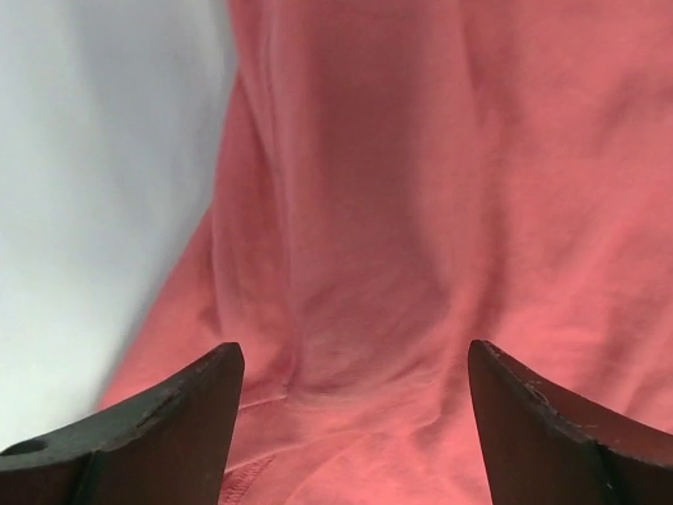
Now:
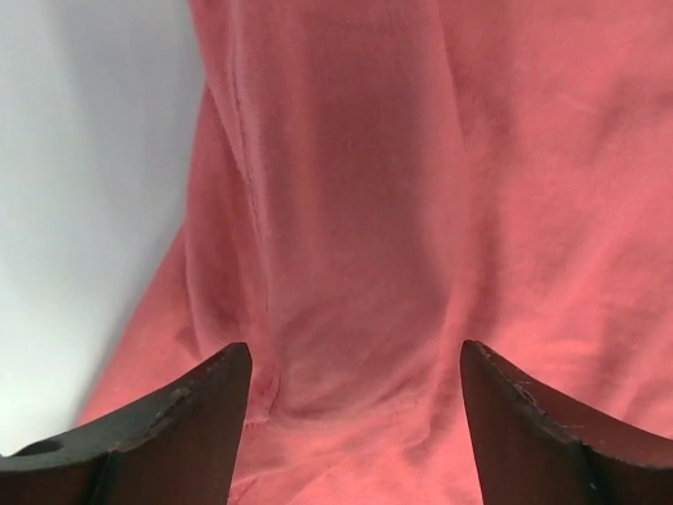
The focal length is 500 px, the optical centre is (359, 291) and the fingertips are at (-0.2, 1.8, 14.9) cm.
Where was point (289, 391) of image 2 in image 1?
[307, 367]
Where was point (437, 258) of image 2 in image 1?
[450, 242]
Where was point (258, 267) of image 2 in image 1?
[281, 246]
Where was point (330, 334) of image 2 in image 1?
[348, 310]
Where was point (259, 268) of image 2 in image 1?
[282, 247]
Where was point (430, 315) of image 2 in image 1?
[442, 298]
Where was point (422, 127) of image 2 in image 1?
[439, 115]
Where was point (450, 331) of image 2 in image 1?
[461, 315]
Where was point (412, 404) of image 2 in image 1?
[424, 384]
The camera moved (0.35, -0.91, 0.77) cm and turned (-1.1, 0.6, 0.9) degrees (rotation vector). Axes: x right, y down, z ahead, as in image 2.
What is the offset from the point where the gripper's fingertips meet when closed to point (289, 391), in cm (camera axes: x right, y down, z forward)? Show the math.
In image 1: (307, 367)
Lens distortion: small
Corrected for the turn = (307, 367) rotated by (1.1, -0.6, -0.9) degrees = (303, 358)
Shift in y = 358 - 391 = -33 px
Pixels from centre = 358 - 291 = 67 px
Depth = (focal length * move down - pixels from centre * move ahead) / shift = (500 * (-0.91) - 67 * 0.77) / (-33) = (-455 - 51.59) / (-33) = -506.59 / (-33) = 15.4 cm
Right of the camera = (x - centre x) * depth / focal length = (289 - 359) * 15.4 / 500 = -2.2 cm
Down from the camera = (y - centre y) * depth / focal length = (391 - 291) * 15.4 / 500 = 3.1 cm
From the fingertips = (right, down, depth) - fingertips = (-2.2, 3.1, 15.4) - (-0.2, 1.8, 14.9) = (-2.0, 1.3, 0.5) cm
Is that point where the fingertips would close? maybe
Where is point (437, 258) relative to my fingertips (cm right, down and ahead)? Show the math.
In image 1: (450, 242)
Lens distortion: small
Corrected for the turn = (450, 242) rotated by (1.1, -0.6, -0.9) degrees = (444, 231)
Shift in y = 231 - 258 = -27 px
Pixels from centre = 231 - 291 = -60 px
Depth = (focal length * move down - pixels from centre * move ahead) / shift = (500 * (-0.91) - (-60) * 0.77) / (-27) = (-455 - (-46.2)) / (-27) = -408.8 / (-27) = 15.1 cm
Right of the camera = (x - centre x) * depth / focal length = (437 - 359) * 15.1 / 500 = 2.4 cm
Down from the camera = (y - centre y) * depth / focal length = (258 - 291) * 15.1 / 500 = -1.0 cm
From the fingertips = (right, down, depth) - fingertips = (2.4, -1.0, 15.1) - (-0.2, 1.8, 14.9) = (2.6, -2.8, 0.2) cm
Is that point where the fingertips would close? no
